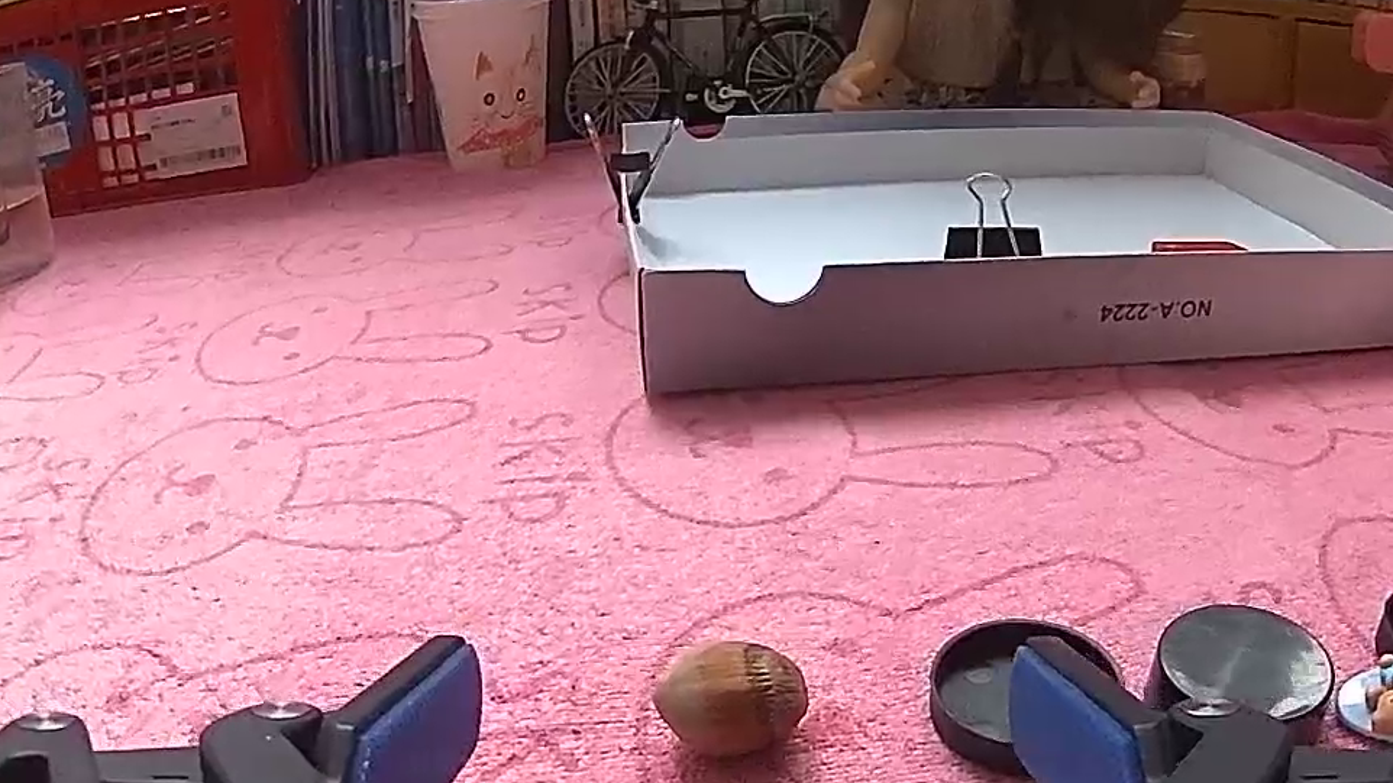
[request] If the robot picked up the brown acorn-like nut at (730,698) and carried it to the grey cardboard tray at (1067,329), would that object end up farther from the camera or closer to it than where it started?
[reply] Farther
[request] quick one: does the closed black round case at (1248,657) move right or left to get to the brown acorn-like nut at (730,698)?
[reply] Left
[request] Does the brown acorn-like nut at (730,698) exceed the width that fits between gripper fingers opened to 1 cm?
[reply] Yes
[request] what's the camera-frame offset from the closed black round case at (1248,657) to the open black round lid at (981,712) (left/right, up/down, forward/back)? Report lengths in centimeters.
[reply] 4.8 cm left, then 0.8 cm down, then 0.5 cm forward
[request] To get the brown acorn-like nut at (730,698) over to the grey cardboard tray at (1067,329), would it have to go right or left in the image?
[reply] Right
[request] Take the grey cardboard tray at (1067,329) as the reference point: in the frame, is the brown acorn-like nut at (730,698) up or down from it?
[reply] Down
